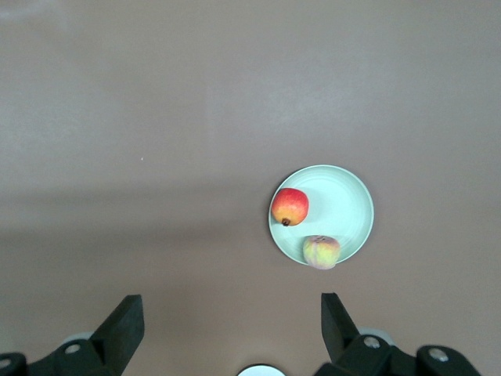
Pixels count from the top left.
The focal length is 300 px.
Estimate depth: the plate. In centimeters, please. 65.7cm
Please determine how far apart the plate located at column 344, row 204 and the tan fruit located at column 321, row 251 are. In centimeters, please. 12.1cm
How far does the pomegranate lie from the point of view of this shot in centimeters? 57.9cm
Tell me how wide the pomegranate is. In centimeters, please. 7.3cm
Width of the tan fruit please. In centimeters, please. 7.6cm
